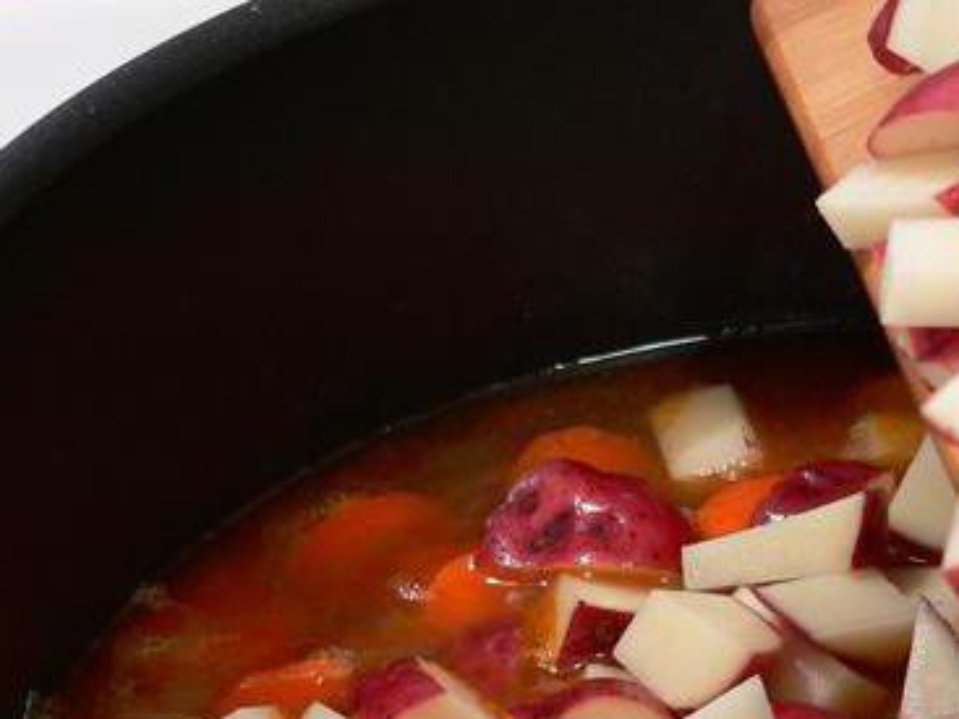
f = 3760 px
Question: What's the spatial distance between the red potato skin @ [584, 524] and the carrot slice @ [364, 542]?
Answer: 4.5 centimetres.

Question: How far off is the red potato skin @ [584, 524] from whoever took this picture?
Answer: 64.3 centimetres.

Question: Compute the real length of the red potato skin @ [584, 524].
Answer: 3.5 centimetres.

